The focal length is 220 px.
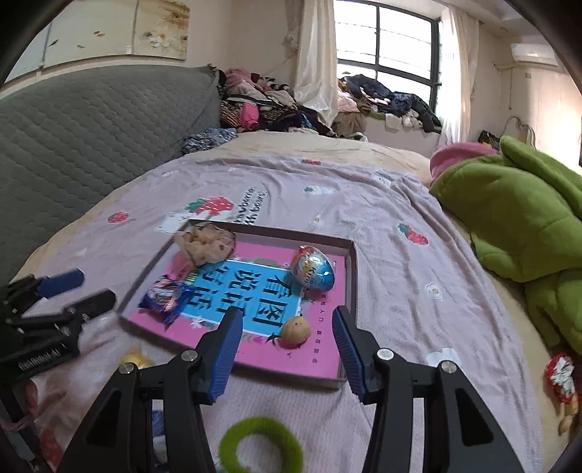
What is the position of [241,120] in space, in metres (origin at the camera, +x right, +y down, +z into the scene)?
(-0.354, -0.987, 1.414)

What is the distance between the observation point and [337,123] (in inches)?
82.12

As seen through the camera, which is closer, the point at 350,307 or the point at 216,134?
the point at 350,307

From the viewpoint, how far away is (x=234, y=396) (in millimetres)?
194

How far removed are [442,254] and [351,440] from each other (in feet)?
1.23

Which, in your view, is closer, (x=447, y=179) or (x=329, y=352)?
(x=329, y=352)

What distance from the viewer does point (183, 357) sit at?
7.2cm

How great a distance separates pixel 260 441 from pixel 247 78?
2.14 m

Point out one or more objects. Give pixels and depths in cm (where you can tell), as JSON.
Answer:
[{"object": "red packet", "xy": [560, 375]}, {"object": "window", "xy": [404, 41]}, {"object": "green hair tie", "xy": [260, 448]}, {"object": "shallow box tray", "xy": [347, 291], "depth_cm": 30.4}, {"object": "walnut", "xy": [297, 330], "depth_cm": 23.3}, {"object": "blue cookie packet", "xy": [166, 295], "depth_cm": 25.9}]

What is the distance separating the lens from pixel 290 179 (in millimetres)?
605

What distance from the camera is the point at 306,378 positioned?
0.634 ft

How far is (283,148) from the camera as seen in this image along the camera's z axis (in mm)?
998

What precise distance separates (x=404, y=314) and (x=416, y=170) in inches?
34.53

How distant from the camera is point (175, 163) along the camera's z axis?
0.78 metres

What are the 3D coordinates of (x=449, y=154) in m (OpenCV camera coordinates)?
(0.494, -0.308, 0.506)

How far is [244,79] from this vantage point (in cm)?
142.0

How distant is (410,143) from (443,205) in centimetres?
225.3

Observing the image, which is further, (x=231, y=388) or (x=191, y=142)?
(x=191, y=142)
